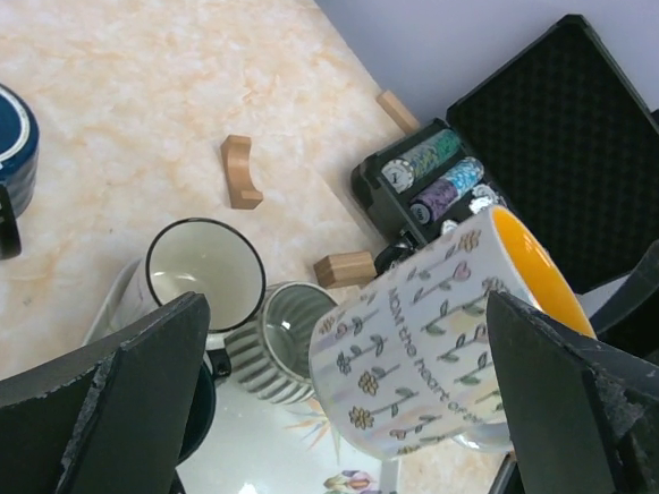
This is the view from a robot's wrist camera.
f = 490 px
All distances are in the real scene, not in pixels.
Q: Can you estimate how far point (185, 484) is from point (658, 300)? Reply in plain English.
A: 34.6 centimeters
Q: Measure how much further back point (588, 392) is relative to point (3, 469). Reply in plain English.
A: 2.3 centimeters farther.
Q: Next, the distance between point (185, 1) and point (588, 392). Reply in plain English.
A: Close to 64.0 centimeters.
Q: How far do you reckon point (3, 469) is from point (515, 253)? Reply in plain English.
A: I'd say 23.3 centimeters.
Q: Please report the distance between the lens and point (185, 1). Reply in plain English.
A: About 59.2 centimeters.
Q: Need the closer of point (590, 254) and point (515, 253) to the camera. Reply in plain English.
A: Should be point (515, 253).
